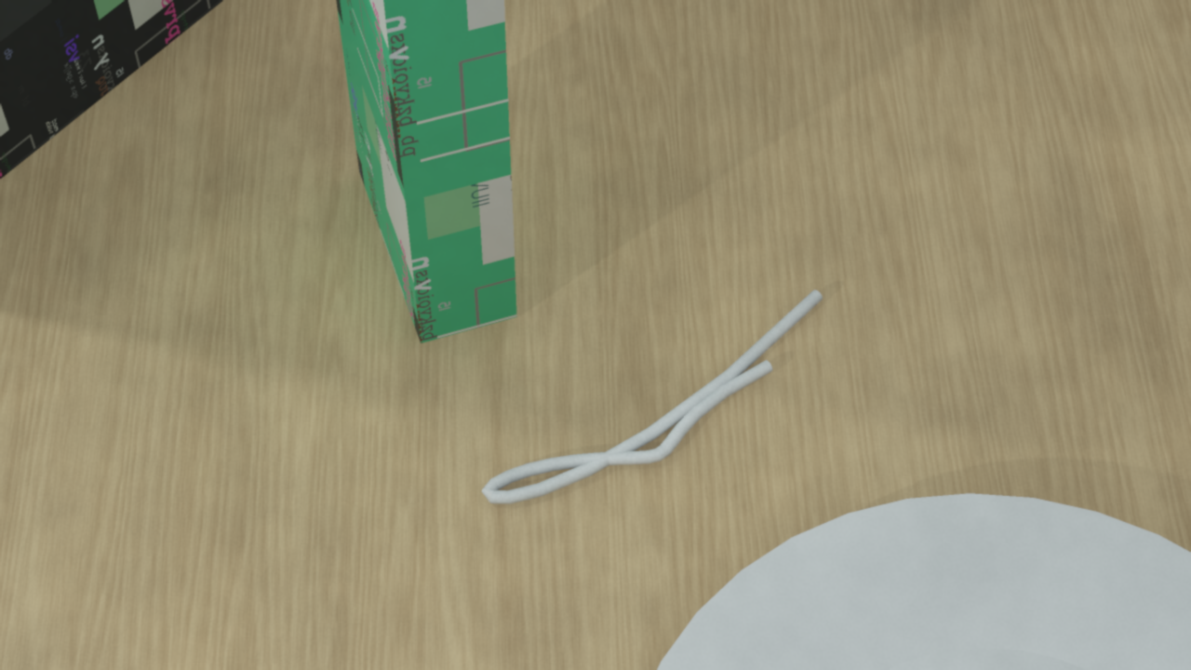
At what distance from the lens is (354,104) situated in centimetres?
75.8

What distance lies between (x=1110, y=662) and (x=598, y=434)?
7.46 inches

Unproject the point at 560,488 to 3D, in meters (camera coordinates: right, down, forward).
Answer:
(-0.012, 0.053, 0.722)

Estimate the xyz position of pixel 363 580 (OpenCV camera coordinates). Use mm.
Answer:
(-78, 82, 704)

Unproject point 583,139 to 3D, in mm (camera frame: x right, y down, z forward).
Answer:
(-5, -76, 813)

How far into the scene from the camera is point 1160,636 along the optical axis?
2.240 feet

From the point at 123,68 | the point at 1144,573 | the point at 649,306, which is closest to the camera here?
the point at 1144,573

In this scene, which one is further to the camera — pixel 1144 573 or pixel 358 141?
pixel 358 141

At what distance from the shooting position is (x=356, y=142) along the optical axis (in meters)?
0.783

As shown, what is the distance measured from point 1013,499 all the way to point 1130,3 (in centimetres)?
25.5

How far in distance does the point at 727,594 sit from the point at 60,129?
32.5 cm

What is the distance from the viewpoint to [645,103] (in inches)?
32.44

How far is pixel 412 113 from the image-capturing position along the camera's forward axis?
0.655 metres

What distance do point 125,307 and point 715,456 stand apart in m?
0.223

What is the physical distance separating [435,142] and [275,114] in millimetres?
168

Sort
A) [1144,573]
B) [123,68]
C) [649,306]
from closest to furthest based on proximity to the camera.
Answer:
[1144,573] < [649,306] < [123,68]

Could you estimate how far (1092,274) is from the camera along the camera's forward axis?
778 millimetres

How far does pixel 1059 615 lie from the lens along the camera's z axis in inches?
27.12

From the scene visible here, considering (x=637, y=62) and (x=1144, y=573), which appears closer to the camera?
(x=1144, y=573)

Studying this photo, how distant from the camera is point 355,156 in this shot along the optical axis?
808mm

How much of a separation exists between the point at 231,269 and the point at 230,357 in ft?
0.130

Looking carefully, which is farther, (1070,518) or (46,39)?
(46,39)

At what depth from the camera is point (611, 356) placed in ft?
2.479
